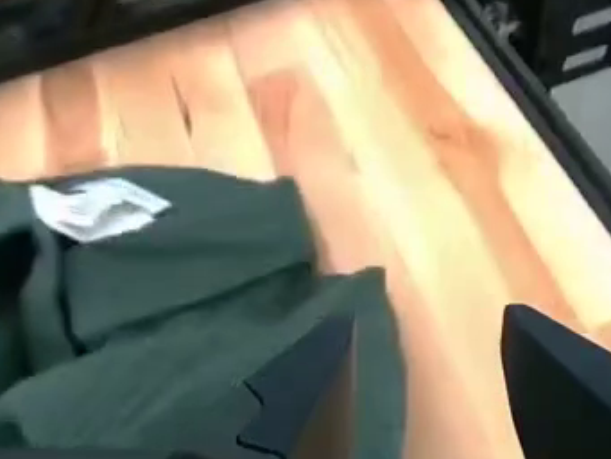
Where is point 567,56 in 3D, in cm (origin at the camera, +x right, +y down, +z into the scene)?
(24.7, -16.4, 52.0)

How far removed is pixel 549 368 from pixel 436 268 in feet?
0.653

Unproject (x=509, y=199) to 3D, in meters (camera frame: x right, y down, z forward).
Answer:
(0.105, -0.015, 0.287)

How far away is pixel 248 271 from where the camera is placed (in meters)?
0.255

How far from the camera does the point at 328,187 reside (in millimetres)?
315

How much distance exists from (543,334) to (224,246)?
189 mm

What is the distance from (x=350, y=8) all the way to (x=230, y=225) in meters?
0.205

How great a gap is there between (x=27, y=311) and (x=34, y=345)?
0.048 feet

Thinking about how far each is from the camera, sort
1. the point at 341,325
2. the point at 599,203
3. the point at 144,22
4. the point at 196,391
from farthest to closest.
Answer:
1. the point at 144,22
2. the point at 599,203
3. the point at 196,391
4. the point at 341,325

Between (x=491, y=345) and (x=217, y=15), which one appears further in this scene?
(x=217, y=15)

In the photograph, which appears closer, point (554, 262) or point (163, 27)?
point (554, 262)

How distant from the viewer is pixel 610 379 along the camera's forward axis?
0.223 feet

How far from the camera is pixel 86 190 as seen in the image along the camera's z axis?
28.8 cm

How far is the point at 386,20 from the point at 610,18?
25.7 cm

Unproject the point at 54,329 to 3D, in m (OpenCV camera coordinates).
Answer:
(-0.097, 0.039, 0.242)

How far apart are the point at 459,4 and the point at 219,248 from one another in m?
0.243

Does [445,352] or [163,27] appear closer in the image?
[445,352]

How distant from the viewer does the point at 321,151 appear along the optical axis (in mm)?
330

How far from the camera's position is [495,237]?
0.277 metres

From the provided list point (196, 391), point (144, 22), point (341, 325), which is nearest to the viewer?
point (341, 325)

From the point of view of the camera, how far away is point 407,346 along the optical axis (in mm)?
256

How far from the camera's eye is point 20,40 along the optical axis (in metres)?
0.405

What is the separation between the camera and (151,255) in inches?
10.09
